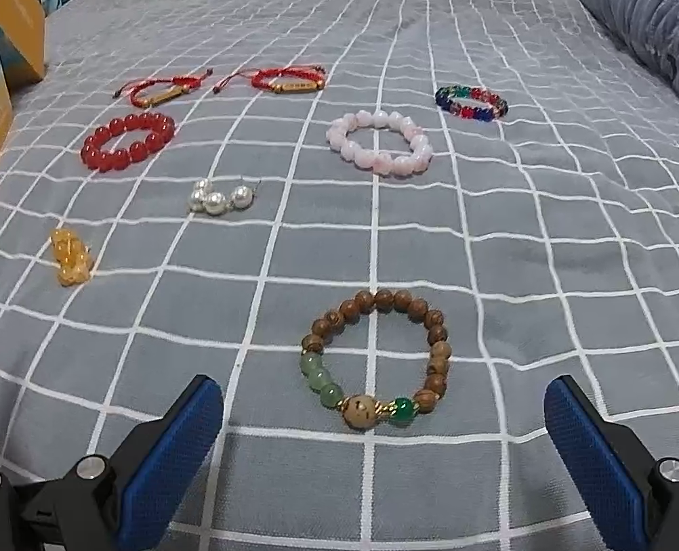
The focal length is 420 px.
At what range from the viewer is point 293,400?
144 millimetres

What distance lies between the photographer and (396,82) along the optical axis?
354mm

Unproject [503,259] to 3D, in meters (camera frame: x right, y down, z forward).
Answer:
(0.083, -0.008, 0.201)

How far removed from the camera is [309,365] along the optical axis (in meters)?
0.151

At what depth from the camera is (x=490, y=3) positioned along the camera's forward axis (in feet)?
2.384

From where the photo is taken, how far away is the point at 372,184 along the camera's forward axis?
23.6 cm

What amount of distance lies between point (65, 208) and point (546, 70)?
21.09 inches

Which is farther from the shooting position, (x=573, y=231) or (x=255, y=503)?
(x=573, y=231)

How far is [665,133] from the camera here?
0.320 metres

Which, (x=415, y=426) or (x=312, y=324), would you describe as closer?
(x=415, y=426)

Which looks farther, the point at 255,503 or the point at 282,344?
the point at 282,344

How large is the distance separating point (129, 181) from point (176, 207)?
0.177ft

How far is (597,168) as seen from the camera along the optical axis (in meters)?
0.262

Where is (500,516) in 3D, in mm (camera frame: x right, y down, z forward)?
(51, 81, 114)

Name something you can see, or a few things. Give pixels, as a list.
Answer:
- wood bracelet [377, 356]
- pink bracelet [381, 143]

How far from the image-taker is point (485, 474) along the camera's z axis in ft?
0.410

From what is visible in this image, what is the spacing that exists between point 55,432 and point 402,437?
0.136 metres

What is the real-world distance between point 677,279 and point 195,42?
23.21 inches
